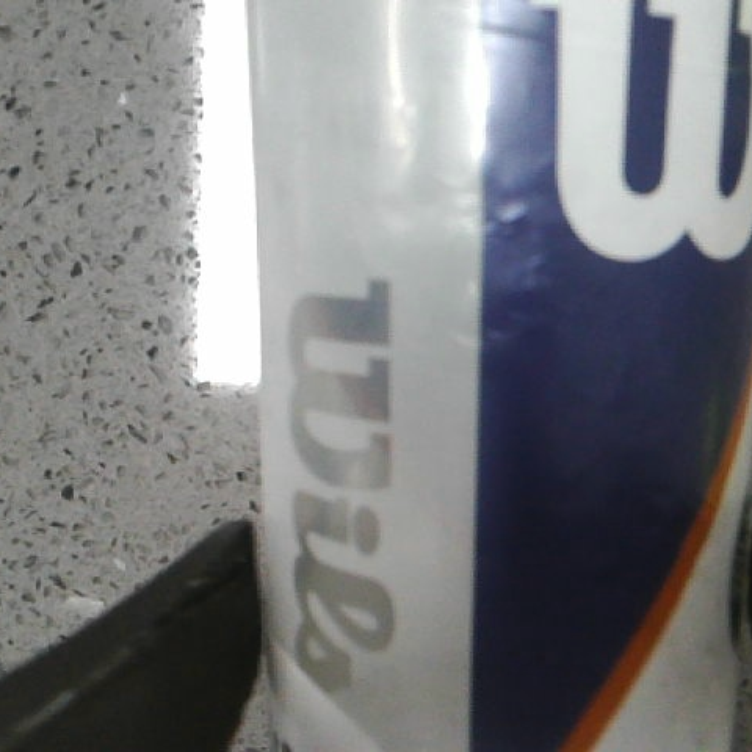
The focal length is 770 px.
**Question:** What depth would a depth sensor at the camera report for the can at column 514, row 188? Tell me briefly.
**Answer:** Estimated at 0.087m.

